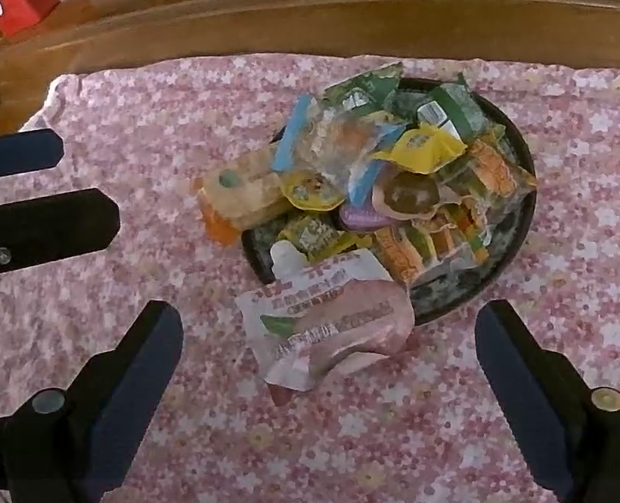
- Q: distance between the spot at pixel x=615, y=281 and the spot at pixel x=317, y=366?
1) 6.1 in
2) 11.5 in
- 1
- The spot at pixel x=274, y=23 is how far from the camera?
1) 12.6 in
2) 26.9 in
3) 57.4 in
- 1
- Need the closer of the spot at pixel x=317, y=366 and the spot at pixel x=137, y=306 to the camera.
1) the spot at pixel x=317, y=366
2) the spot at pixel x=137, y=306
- 1
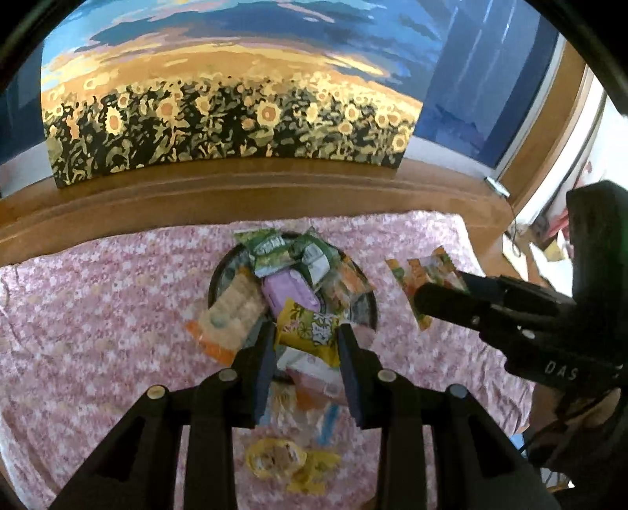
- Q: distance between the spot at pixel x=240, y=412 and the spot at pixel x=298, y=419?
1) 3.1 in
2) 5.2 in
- 2
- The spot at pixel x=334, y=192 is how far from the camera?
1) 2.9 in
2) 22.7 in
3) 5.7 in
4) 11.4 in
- 4
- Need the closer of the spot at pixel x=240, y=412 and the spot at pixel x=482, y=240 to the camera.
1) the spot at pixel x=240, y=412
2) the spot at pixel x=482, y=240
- 1
